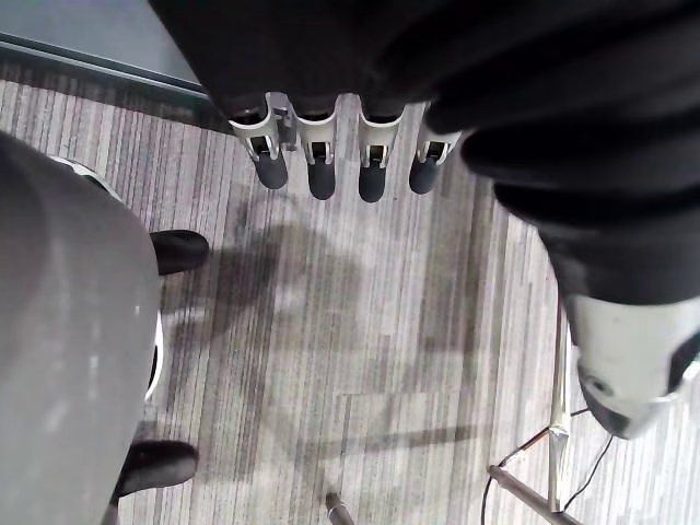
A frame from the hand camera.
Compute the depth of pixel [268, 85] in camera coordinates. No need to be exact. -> approx. 8 cm
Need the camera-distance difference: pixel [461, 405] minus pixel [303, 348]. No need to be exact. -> approx. 14 cm
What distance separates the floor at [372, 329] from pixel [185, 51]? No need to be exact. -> approx. 62 cm
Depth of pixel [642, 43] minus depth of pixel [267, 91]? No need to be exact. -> approx. -4 cm
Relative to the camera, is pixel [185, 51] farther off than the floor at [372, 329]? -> no
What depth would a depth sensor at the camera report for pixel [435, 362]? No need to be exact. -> approx. 73 cm
